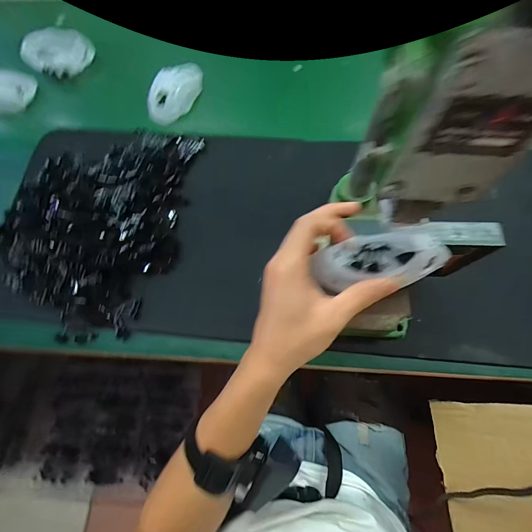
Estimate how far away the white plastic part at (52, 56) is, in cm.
54.6
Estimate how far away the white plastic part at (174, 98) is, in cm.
49.8
